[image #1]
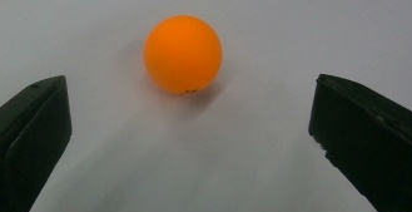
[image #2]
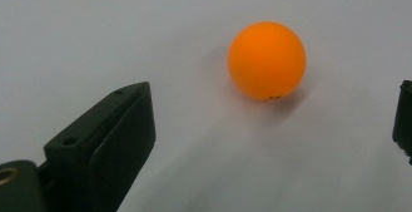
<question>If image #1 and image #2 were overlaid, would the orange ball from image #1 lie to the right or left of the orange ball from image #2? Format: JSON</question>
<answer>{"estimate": "left"}</answer>
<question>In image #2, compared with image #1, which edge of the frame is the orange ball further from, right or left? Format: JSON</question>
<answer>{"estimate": "left"}</answer>
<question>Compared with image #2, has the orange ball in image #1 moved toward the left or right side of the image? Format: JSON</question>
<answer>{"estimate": "left"}</answer>
